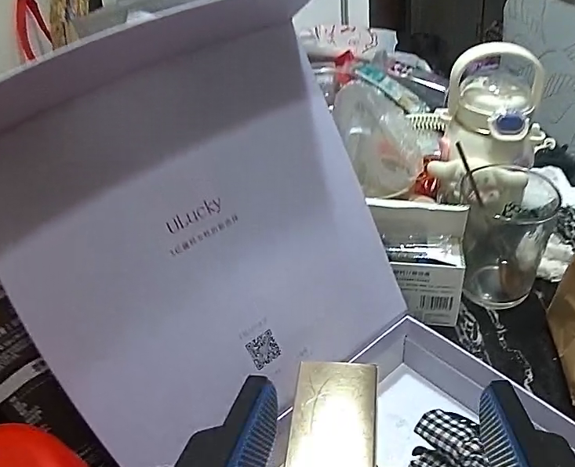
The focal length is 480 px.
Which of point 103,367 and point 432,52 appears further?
point 432,52

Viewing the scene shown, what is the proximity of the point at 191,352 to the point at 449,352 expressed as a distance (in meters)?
0.18

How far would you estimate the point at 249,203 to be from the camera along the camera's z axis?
28.1cm

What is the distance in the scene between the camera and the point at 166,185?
10.15 inches

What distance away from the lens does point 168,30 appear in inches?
8.78

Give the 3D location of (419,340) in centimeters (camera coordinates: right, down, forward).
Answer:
(9.7, 7.9, 34.1)

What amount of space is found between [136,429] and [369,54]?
69.3 cm

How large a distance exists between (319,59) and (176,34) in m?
0.54

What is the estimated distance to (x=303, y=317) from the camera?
298 millimetres

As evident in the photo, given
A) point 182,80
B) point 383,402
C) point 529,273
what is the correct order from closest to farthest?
point 182,80 → point 383,402 → point 529,273

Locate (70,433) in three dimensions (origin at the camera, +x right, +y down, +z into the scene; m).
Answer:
(-0.138, 0.118, 0.258)

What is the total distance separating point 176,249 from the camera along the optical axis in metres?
0.26

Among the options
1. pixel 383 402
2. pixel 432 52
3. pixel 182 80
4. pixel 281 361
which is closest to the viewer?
pixel 182 80

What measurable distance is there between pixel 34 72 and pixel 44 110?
4.4cm

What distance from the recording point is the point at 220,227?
10.72 inches

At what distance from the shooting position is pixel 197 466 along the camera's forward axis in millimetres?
85

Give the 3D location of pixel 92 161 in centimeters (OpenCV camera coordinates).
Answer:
(-10.4, -3.8, 23.8)

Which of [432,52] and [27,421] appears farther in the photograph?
[432,52]

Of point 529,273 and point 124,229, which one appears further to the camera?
point 529,273

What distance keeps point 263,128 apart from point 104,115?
0.10 meters

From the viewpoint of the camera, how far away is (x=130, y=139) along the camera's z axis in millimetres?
248

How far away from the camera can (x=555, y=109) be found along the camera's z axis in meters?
0.67

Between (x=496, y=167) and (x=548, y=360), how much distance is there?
0.606 feet
